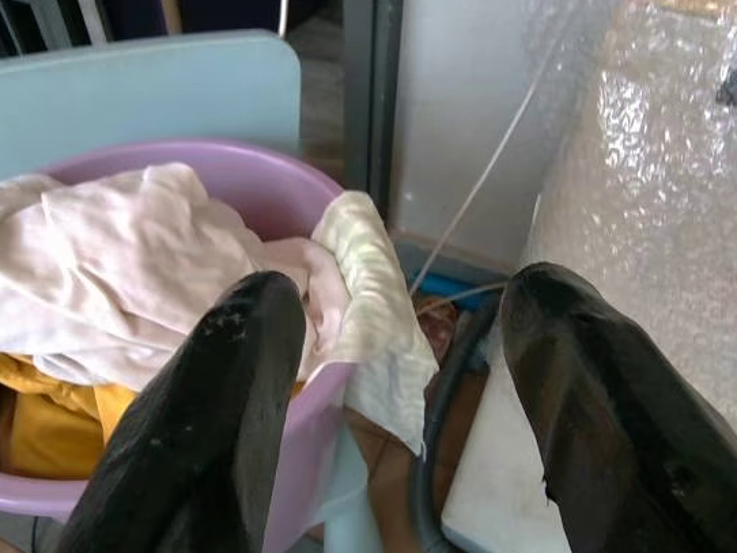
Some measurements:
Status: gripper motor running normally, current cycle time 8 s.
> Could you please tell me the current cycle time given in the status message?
8 s.
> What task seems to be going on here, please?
The gripper seems to be handling laundry, perhaps picking up or placing clothes.
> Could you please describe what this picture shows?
Two dark gripper fingers are held above a round tub of fabric items, with a bubble-wrapped surface on the right and a hose and tiled floor below.
> How much distance separates the camera from the point at (33, 417) in millimetres? A rough figure will do. Return JSON.
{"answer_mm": 326}
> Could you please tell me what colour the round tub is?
Light purple.
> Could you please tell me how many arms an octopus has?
An octopus has eight arms.
